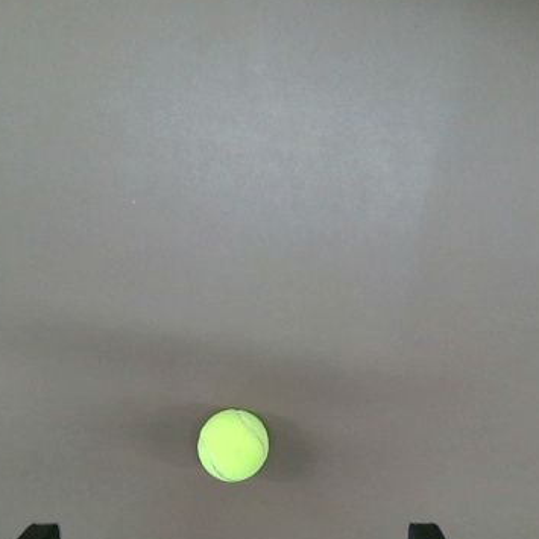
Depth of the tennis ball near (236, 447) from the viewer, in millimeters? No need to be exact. 522
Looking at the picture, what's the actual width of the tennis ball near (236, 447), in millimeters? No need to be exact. 66
